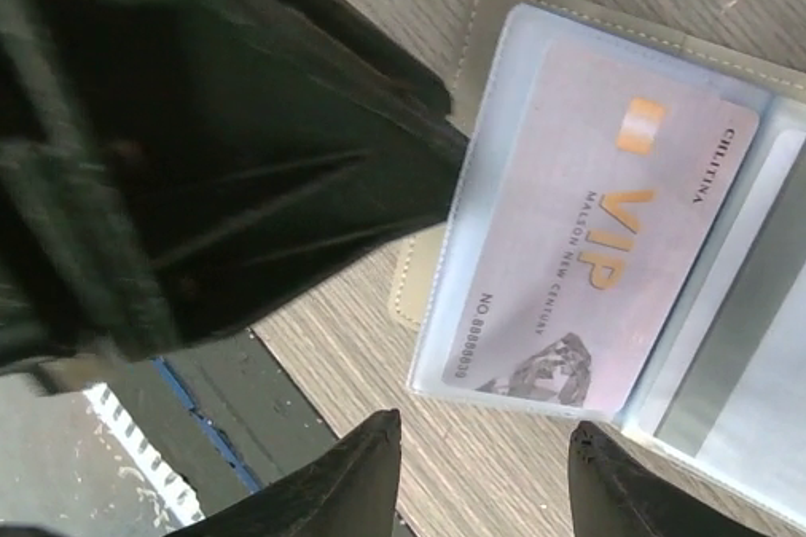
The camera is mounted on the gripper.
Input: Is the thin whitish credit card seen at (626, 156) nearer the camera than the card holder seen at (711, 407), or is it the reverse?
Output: The thin whitish credit card is closer.
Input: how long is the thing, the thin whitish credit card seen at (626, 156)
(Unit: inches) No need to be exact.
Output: 3 inches or so.
